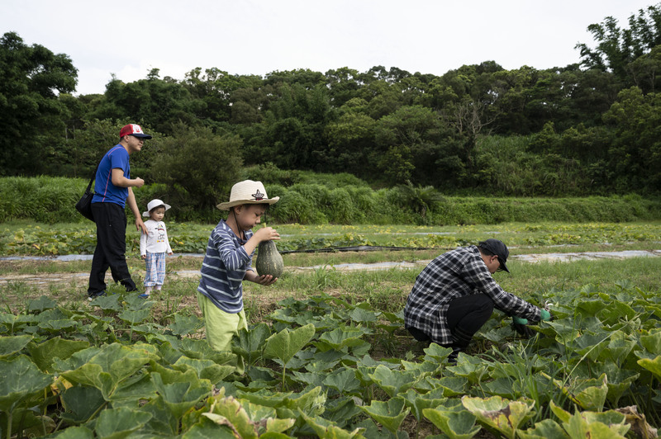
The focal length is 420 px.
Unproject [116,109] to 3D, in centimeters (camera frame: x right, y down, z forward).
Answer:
(-1559, -802, 3034)

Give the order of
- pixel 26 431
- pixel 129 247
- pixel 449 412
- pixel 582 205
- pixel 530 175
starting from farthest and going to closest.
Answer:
pixel 530 175 > pixel 582 205 > pixel 129 247 > pixel 26 431 > pixel 449 412

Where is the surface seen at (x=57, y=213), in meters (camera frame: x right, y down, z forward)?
(-9.21, -0.21, 14.07)

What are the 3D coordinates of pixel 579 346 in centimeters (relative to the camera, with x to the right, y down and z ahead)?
(106, 54, 177)

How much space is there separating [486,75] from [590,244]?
28940mm

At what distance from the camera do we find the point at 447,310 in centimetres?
282

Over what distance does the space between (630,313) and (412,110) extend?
90.4 ft

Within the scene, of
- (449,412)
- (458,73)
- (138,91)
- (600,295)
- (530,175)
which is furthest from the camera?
(458,73)

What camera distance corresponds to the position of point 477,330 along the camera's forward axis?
2750 millimetres

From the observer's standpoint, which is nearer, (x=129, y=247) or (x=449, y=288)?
(x=449, y=288)

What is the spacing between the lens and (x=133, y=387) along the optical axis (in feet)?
4.04

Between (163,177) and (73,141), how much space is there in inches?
464

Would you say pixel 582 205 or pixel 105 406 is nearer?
pixel 105 406

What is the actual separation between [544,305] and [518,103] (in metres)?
34.1

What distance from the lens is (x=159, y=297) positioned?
153 inches

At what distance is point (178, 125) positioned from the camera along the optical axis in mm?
27047

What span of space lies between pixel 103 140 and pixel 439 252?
22.4 metres

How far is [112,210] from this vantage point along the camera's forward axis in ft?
12.4

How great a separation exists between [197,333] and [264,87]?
47364 millimetres

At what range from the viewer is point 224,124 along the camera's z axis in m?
36.2

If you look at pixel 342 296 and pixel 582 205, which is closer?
pixel 342 296

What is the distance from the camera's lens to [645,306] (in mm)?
2469

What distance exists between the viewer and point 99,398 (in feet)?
3.98
